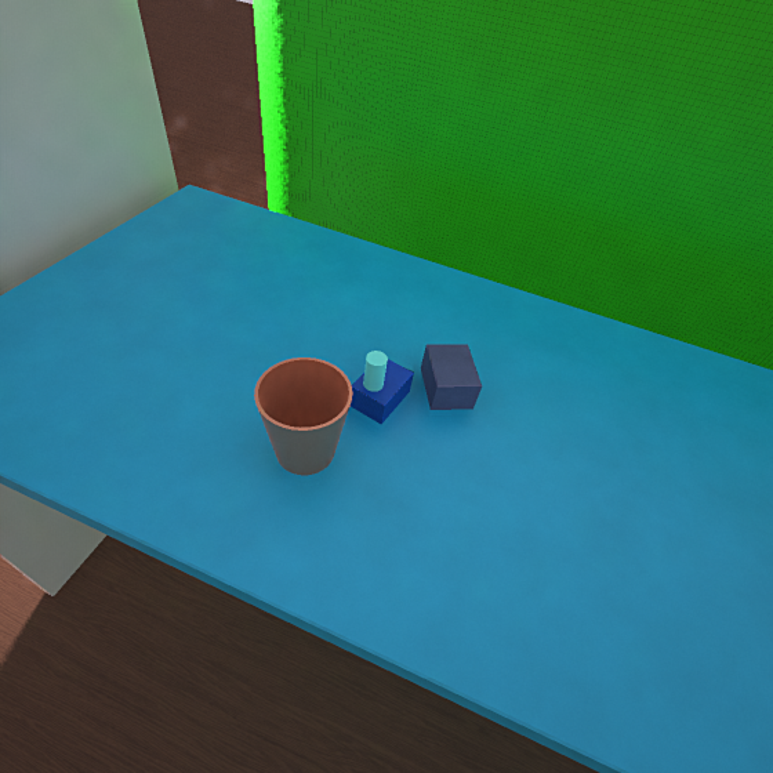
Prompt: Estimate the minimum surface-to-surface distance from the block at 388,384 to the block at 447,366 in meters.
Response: 0.019

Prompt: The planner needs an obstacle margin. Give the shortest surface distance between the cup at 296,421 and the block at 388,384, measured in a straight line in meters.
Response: 0.040

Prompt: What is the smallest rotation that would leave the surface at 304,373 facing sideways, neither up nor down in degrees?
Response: 8

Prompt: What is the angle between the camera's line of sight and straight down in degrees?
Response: 42

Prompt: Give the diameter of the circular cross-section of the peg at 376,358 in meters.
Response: 0.022

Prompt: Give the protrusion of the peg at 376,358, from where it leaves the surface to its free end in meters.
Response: 0.039

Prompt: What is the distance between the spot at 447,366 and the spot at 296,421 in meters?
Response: 0.175

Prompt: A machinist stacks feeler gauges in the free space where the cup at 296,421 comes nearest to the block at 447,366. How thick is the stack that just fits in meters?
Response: 0.110

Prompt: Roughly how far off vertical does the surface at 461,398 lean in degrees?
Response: 0

